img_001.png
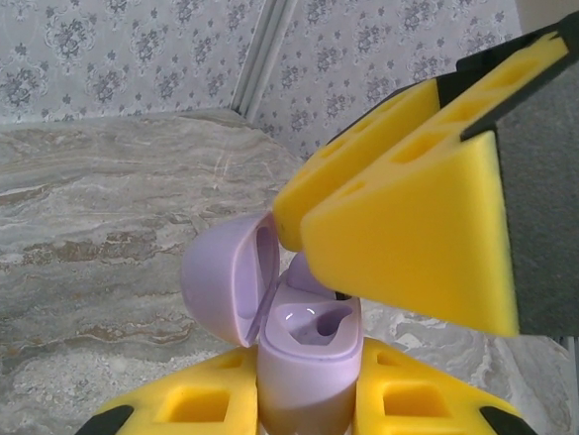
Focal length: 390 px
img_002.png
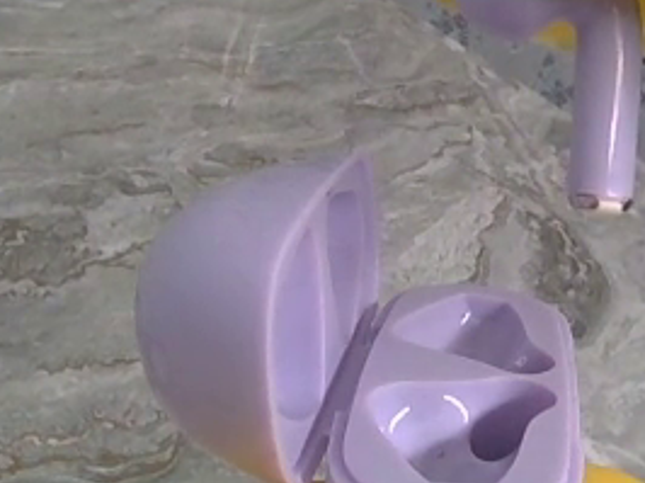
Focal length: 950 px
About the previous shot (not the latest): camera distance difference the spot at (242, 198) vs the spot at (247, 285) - 46 centimeters
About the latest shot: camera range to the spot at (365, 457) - 7 centimeters
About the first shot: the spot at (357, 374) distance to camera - 7 centimeters
